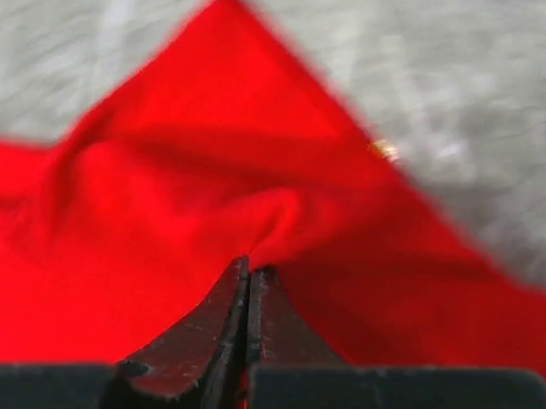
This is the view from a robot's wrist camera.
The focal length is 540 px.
the spot at pixel x=442, y=31 depth: 17 centimetres
depth reading for the spot at pixel x=16, y=224: 26 centimetres
the spot at pixel x=461, y=233 camera depth: 17 centimetres
the spot at pixel x=412, y=56 camera range: 17 centimetres
the spot at pixel x=393, y=227 ↔ the spot at pixel x=461, y=233 distance: 2 centimetres
